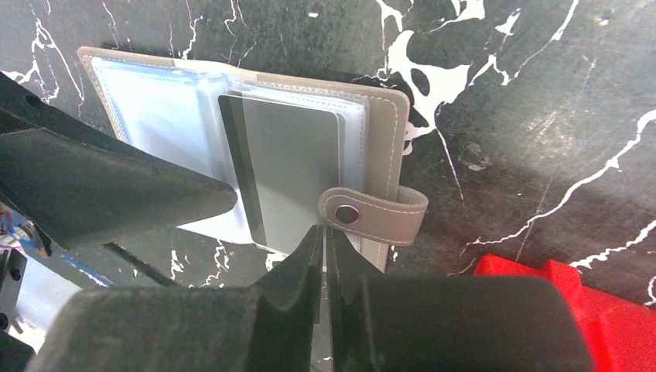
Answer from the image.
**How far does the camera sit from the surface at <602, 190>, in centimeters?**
10.9 centimeters

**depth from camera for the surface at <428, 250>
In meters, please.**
0.153 meters

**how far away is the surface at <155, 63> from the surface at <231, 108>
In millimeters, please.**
43 millimeters

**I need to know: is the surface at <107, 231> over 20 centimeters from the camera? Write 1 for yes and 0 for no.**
0

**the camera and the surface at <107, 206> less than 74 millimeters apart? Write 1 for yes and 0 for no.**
0

